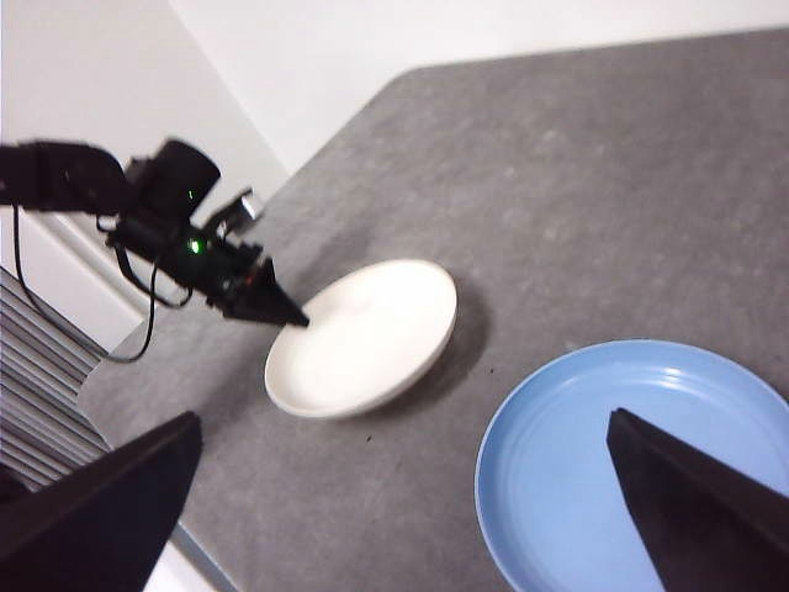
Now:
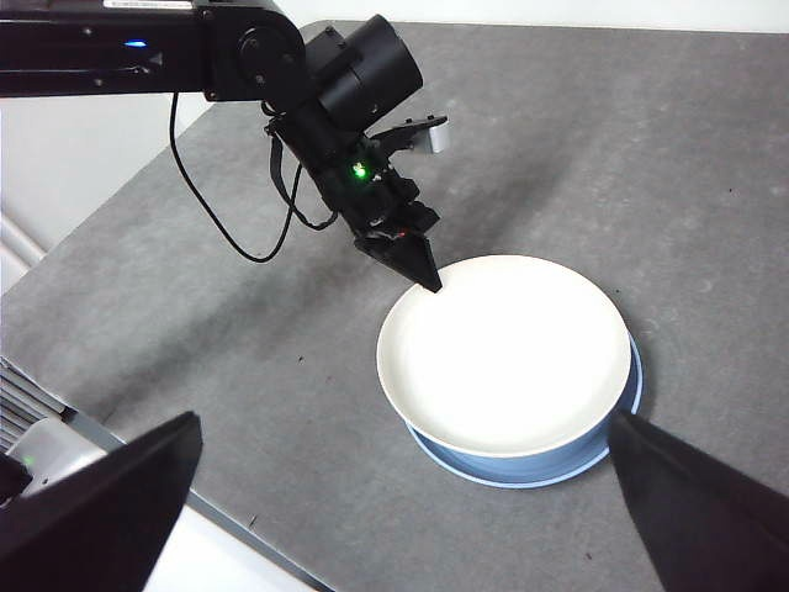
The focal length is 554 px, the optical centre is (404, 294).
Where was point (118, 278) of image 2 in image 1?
[202, 343]
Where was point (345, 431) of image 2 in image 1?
[413, 538]
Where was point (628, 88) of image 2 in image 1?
[773, 94]
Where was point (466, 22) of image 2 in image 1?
[567, 46]
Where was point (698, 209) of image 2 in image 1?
out of view
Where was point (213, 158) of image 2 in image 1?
[301, 215]
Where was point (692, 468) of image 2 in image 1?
on the gripper
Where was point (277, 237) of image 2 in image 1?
hidden
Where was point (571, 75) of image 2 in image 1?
[697, 87]
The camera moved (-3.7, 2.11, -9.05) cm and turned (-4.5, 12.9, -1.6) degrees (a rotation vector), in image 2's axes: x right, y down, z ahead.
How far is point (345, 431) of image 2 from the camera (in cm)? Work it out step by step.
Same point in image 1: (413, 538)
Lens distortion: small
Corrected for the turn = (413, 538) rotated by (4.5, -12.9, 1.6) degrees = (282, 491)
Parallax in x = 282 - 345 = -63 px
Pixels from centre = 282 - 404 = -122 px
Depth = (focal length * move right - pixels from centre * move ahead) / parallax = (554 * (-3.7) - (-122) * (-9.05)) / (-63) = (-2049.8 - 1104.1) / (-63) = -3153.9 / (-63) = 50.1 cm
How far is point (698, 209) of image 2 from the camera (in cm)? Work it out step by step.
Same point in image 1: out of view, so can't triangulate
Estimated depth: about 55.5 cm
